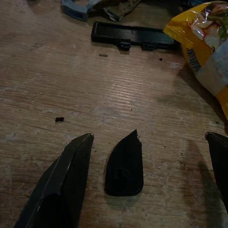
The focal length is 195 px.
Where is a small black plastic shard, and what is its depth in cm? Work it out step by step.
Location: (124, 164)
Endpoints: (107, 163), (142, 163)
Size in pixels = 142 − 107 = 35 px
Real size ≈ 1.9 cm
Distance = focal length × real size ÷ size in pixels = 195 × 1.9 ÷ 35 = 10.6 cm
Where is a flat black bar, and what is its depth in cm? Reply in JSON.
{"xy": [133, 35], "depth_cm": 18.9}
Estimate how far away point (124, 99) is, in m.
0.144
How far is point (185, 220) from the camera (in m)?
0.097
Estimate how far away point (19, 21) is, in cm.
18.4
